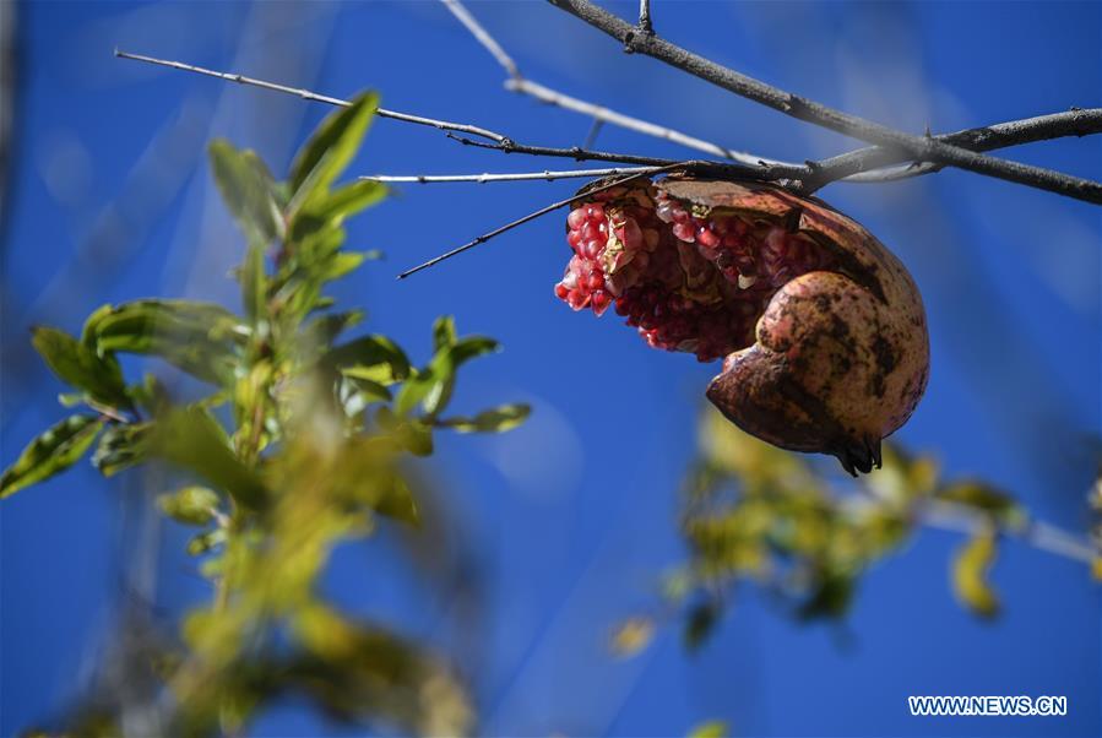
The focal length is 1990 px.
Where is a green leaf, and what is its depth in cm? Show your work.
Position in the image: (173, 335)
Opposite edges: (87, 321), (243, 346)
Size in the image = √((243 − 87)² + (346 − 321)²) = 158 px
Actual size ≈ 4.0 cm
Distance from the camera = focal length × actual size ÷ size in the image = 1990 × 4.0 ÷ 158 = 50.4 cm
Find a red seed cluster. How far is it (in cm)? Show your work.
Position in the image: (680, 269)
Opposite edges: (570, 247), (828, 266)
Size in the image = √((828 − 570)² + (266 − 247)²) = 259 px
Actual size ≈ 6.6 cm
Distance from the camera = focal length × actual size ÷ size in the image = 1990 × 6.6 ÷ 259 = 50.7 cm
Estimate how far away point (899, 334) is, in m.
0.46
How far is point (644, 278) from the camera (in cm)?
51.6
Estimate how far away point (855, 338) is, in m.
0.45
